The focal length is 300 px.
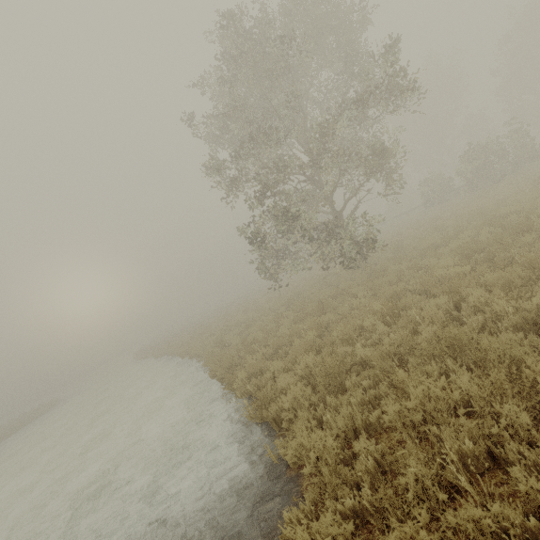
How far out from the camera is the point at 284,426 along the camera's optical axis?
18.3ft

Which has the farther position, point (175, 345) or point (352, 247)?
point (175, 345)

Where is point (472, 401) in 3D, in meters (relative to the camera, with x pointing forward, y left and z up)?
(3.66, -2.50, -1.61)

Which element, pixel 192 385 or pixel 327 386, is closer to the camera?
pixel 327 386

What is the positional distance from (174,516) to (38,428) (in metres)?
26.8

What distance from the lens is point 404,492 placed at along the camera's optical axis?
3.15 metres

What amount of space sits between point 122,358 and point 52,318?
28.0 m

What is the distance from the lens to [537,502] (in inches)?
98.0

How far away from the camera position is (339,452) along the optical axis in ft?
13.4

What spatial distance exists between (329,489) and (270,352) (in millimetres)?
6253

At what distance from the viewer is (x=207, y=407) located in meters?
9.49

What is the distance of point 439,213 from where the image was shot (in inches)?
830

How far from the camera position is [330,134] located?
11.9m

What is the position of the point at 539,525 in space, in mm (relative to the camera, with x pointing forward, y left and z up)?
(2316, -2100, -1988)

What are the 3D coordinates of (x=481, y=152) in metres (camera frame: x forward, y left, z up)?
(21.80, -15.62, 8.66)

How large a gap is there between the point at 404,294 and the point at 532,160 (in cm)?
2058

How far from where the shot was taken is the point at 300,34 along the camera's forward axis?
13.7 metres

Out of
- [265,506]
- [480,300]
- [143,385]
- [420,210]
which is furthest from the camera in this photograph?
[420,210]

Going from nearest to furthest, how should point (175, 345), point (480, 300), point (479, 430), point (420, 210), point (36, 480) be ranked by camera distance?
point (479, 430)
point (480, 300)
point (36, 480)
point (175, 345)
point (420, 210)

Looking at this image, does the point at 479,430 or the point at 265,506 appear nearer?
the point at 479,430
